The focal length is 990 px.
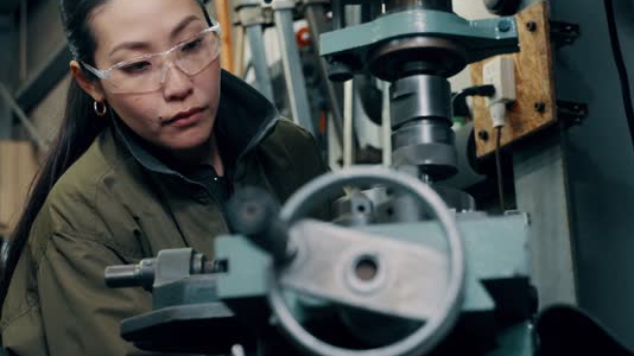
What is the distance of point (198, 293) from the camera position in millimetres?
719

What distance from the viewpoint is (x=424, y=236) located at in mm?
552

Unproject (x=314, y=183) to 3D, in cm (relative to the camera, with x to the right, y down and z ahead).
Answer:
(0, 0, 54)

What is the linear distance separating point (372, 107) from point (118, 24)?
1167mm

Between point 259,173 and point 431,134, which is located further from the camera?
point 259,173

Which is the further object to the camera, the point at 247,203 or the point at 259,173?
the point at 259,173

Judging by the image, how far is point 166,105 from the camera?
1.27 meters

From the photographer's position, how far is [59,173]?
143cm

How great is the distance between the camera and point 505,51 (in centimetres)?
104

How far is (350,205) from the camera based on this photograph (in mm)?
636

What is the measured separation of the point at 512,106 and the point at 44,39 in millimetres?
4888

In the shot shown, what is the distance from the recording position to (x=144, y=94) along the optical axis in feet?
4.19

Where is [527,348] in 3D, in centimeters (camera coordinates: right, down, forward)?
(13, 11, 64)

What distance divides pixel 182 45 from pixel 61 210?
271 millimetres

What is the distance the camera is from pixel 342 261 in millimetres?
539

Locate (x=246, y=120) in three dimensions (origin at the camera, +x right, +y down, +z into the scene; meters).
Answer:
(-0.10, -0.08, 1.43)

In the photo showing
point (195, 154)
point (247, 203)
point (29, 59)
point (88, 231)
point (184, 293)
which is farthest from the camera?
point (29, 59)

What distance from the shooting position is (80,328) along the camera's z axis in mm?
1059

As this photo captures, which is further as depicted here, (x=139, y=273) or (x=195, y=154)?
(x=195, y=154)

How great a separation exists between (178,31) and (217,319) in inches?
26.2

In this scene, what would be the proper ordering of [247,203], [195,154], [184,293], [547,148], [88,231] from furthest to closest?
[547,148], [195,154], [88,231], [184,293], [247,203]

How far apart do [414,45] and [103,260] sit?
45 cm

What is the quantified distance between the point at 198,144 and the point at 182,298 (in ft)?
1.95
